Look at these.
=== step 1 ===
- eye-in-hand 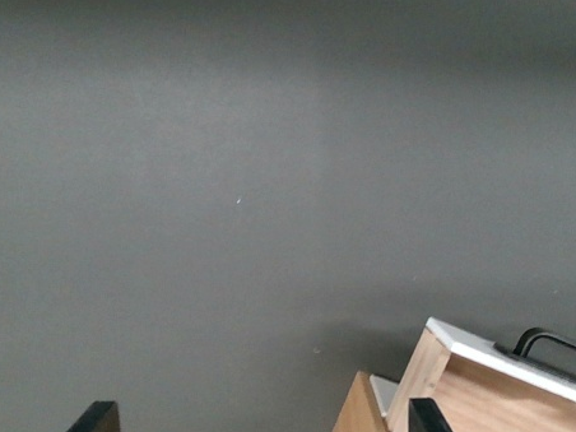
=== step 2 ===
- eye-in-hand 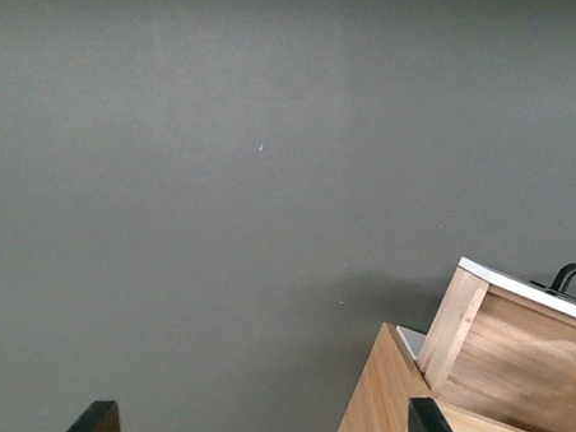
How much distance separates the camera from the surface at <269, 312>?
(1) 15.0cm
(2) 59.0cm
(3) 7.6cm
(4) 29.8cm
(2)
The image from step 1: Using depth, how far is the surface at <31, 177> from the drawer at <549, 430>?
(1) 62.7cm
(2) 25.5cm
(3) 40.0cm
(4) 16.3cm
(1)
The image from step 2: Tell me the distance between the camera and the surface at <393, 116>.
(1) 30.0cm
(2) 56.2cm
(2)
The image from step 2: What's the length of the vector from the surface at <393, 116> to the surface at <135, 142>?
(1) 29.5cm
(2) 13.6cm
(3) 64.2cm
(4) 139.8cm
(1)
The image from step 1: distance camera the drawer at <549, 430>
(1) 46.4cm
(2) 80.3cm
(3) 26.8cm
(1)
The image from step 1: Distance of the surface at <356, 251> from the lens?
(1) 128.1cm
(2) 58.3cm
(2)
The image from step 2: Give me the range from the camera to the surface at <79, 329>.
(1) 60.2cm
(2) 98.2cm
(1)
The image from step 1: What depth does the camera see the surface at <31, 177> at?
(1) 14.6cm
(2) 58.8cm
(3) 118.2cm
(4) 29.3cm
(2)
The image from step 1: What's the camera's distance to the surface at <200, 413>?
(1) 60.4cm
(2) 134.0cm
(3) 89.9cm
(1)
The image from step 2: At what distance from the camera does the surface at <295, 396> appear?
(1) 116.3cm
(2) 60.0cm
(2)
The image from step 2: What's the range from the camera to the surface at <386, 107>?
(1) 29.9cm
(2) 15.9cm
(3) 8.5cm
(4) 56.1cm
(4)
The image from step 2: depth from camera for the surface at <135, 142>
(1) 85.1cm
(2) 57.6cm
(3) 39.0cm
(2)
